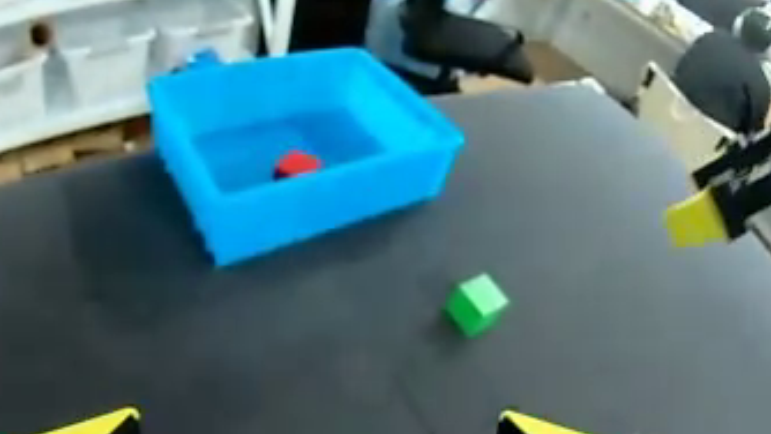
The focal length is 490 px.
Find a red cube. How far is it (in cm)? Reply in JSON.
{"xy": [294, 160], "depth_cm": 40.1}
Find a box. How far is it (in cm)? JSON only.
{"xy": [322, 206], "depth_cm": 36.6}
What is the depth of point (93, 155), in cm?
147.4
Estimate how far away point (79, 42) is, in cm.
127.2
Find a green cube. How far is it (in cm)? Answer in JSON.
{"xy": [481, 301], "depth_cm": 33.6}
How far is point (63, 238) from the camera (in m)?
0.34
